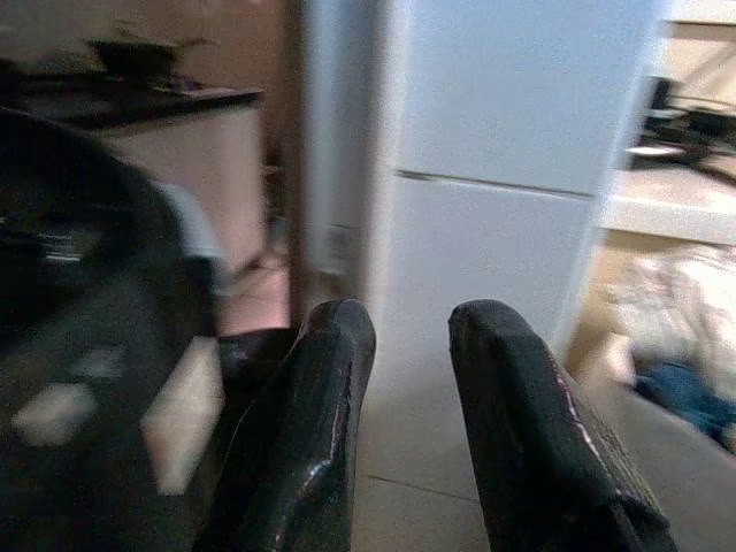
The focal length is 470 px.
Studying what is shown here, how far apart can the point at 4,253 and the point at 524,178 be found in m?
0.263

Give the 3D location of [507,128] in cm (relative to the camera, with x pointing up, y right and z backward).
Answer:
(8.6, 7.7, -26.4)

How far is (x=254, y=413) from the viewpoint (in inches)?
2.57

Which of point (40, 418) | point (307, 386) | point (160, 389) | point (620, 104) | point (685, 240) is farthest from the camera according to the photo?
point (685, 240)

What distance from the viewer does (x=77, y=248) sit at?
7.58 inches

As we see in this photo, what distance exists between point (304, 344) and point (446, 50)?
0.226 metres

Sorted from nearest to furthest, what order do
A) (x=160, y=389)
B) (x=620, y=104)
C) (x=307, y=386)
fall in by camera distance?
(x=307, y=386)
(x=160, y=389)
(x=620, y=104)

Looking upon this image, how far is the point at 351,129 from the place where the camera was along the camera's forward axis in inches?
10.88

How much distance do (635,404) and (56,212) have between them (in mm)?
326

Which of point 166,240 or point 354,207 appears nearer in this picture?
point 166,240

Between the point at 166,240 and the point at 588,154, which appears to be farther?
the point at 588,154

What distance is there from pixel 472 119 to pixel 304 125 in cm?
10.0

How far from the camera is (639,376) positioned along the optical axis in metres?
0.320

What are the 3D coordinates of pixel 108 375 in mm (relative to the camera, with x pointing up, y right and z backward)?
(-33, -91, -160)

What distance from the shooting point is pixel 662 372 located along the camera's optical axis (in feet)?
1.102

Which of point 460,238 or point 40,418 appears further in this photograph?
point 460,238

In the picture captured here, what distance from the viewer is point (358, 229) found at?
0.998 ft

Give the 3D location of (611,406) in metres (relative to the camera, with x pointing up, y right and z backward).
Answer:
(-0.080, 0.151, -0.292)

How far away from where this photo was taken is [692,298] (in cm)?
36.9

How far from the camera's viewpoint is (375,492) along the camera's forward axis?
420 mm

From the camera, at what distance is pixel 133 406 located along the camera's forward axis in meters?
0.173

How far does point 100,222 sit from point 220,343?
8.5 cm
